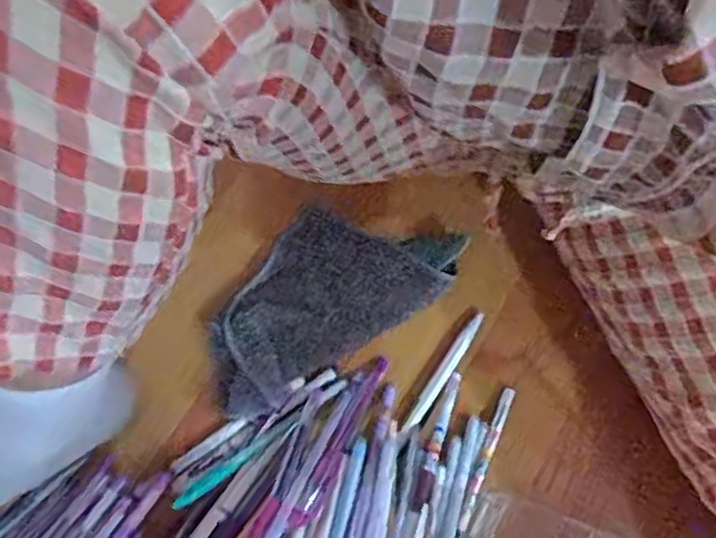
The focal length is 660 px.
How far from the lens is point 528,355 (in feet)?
1.699

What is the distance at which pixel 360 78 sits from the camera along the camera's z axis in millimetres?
265

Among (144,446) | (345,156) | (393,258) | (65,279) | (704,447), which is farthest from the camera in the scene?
(393,258)

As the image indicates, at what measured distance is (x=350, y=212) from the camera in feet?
1.793

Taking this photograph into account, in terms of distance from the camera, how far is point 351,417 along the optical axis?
0.478 meters

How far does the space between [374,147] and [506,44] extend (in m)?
0.145

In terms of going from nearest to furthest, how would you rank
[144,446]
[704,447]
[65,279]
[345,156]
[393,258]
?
[65,279] < [345,156] < [704,447] < [144,446] < [393,258]

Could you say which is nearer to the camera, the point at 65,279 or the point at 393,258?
the point at 65,279

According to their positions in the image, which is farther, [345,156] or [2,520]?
[2,520]

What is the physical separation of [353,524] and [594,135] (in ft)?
0.998

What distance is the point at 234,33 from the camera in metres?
0.182

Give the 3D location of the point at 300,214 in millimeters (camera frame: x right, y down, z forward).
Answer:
(-47, -45, 543)

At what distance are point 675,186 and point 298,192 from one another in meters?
0.348

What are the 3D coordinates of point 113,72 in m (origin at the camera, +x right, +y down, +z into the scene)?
(-0.064, -0.051, 0.173)

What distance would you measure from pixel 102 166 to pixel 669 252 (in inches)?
14.37

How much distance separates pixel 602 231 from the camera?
456 millimetres

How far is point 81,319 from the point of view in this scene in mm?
266

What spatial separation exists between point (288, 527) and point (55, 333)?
217 mm

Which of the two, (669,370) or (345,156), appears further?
(669,370)

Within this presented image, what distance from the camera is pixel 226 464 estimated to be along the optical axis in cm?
46.1

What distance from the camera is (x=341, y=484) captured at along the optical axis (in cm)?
44.0

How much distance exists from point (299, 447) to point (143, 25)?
350 millimetres

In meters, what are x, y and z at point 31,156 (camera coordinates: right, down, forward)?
(-0.090, -0.031, 0.184)
